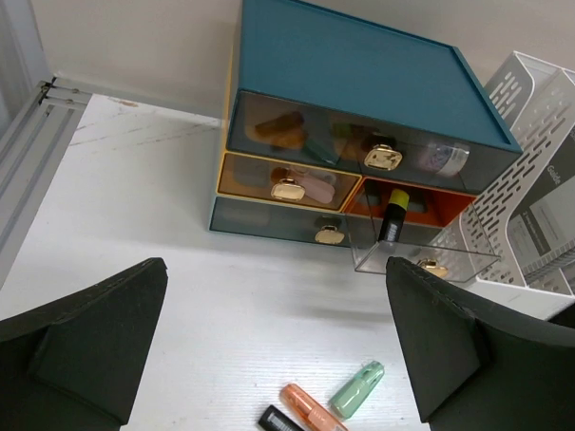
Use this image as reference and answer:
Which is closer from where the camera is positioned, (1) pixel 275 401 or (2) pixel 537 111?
(1) pixel 275 401

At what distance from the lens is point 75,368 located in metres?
0.088

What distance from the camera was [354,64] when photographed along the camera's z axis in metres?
0.432

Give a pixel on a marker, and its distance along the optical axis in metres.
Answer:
(392, 217), 0.485 metres

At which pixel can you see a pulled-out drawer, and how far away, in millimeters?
(456, 251), 417 millimeters

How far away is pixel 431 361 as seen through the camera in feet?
0.338

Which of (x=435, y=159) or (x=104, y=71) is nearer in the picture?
(x=435, y=159)

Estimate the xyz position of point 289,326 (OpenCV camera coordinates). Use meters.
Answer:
(0.002, 0.138, 0.460)

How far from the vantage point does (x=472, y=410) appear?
8.1 cm

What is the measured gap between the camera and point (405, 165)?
1.399 feet

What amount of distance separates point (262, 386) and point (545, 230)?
46.2 cm

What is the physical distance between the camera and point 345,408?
0.408m

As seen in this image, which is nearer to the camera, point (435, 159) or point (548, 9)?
point (435, 159)

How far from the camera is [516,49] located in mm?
611

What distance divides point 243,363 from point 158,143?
14.13 inches

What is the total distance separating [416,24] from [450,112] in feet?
0.755

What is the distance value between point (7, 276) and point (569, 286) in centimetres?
76.1

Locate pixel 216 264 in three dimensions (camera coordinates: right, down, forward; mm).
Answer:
(-93, 64, 483)

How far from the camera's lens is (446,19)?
0.571m
